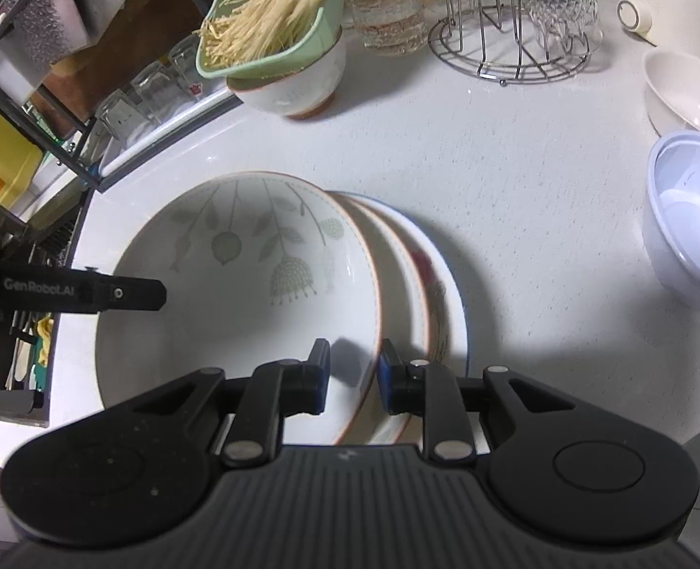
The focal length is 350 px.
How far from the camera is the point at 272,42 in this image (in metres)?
0.234

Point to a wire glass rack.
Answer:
(513, 26)

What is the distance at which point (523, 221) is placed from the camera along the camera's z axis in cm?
20.4

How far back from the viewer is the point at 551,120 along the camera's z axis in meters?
0.225

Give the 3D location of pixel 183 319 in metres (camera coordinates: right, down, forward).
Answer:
(-0.097, 0.022, 0.193)

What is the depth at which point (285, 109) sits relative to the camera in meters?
0.285

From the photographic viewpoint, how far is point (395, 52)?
0.313 meters

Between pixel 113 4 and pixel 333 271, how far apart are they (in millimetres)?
380

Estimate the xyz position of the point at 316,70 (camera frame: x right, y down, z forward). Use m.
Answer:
(-0.027, -0.169, 0.246)

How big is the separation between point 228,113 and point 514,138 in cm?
31.9

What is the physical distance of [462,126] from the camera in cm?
25.0

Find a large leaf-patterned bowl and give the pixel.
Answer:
[248,296]

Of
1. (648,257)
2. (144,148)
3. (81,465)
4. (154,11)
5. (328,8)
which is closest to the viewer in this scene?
(81,465)

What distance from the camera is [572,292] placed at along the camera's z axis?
0.177m

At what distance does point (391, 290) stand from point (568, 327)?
0.357ft

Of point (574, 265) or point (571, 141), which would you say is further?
point (571, 141)

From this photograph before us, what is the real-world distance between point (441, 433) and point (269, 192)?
14.9 cm

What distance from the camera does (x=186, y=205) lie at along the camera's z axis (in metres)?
0.183

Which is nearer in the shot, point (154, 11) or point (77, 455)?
point (77, 455)

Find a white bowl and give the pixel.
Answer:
(686, 94)
